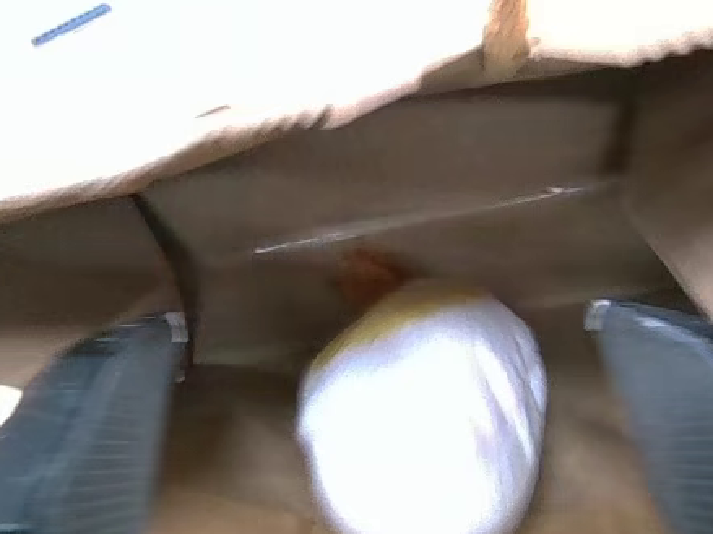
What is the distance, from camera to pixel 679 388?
81mm

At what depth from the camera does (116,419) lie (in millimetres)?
72

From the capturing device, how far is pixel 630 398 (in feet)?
0.312

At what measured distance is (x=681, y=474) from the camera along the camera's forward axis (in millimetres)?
81

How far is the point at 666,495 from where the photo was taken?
0.085 metres

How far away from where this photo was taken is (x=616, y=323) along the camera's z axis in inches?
3.94

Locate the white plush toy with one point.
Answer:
[423,422]

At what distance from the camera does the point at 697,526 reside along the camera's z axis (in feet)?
0.257
